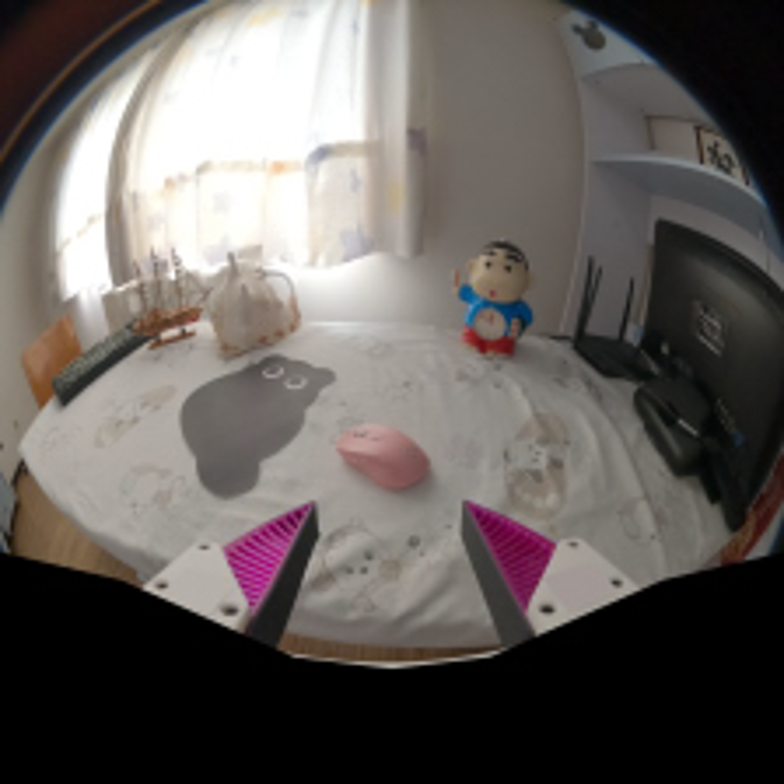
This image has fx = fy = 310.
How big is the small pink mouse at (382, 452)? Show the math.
True size ≈ 9.9 cm
Endpoints: (351, 429), (419, 480)
Apparent size = √((419 − 351)² + (480 − 429)²) = 85 px
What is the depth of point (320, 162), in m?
0.563
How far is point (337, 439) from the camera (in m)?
0.386
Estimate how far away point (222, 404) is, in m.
0.423
